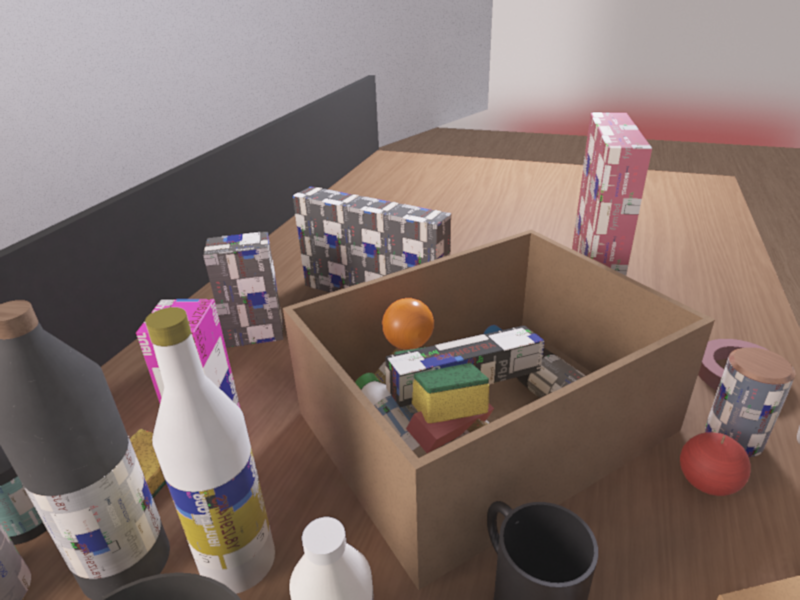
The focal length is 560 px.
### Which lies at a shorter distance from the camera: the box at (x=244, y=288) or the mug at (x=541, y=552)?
the mug

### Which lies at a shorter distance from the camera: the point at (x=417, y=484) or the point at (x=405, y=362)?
the point at (x=417, y=484)

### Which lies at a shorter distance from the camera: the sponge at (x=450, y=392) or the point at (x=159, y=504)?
the sponge at (x=450, y=392)

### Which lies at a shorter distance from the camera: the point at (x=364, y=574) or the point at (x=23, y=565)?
the point at (x=364, y=574)

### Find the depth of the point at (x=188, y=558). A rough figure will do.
589 mm

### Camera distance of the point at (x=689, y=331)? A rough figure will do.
615 mm

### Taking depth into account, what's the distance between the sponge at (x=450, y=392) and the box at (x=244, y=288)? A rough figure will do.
430 mm

